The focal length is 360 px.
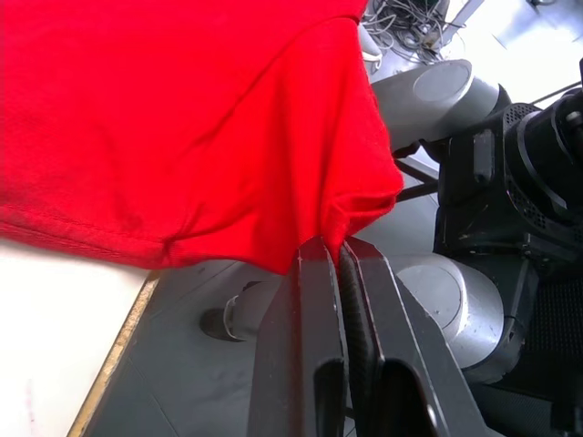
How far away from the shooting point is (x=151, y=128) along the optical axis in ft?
0.452

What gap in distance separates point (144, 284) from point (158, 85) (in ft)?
0.259

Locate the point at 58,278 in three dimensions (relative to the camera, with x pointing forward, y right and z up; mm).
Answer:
(119, -78, -20)

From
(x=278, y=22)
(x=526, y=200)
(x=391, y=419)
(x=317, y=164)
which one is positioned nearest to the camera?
(x=391, y=419)

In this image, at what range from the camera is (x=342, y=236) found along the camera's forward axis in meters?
0.088

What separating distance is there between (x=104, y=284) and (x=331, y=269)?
0.088 metres

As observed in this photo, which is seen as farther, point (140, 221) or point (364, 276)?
point (140, 221)

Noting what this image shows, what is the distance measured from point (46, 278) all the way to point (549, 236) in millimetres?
251

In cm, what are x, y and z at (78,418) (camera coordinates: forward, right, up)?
(11.4, -6.9, -6.4)

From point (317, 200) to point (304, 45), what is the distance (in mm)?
68

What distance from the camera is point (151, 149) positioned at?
0.136 meters

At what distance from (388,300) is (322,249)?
2.0 centimetres

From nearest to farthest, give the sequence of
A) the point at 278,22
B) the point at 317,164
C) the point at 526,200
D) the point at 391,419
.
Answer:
1. the point at 391,419
2. the point at 317,164
3. the point at 278,22
4. the point at 526,200

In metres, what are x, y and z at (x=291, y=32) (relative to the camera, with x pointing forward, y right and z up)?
(0.151, 0.000, 0.078)

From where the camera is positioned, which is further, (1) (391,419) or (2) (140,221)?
(2) (140,221)

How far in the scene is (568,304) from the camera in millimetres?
211

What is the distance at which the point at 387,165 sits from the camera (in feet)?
0.333

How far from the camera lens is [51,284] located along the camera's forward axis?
0.120 meters

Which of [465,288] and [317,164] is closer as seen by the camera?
[317,164]

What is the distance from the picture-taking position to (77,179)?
0.120 meters

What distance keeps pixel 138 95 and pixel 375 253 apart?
0.113 meters

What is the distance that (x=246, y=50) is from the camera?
152mm

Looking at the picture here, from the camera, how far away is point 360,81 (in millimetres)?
121
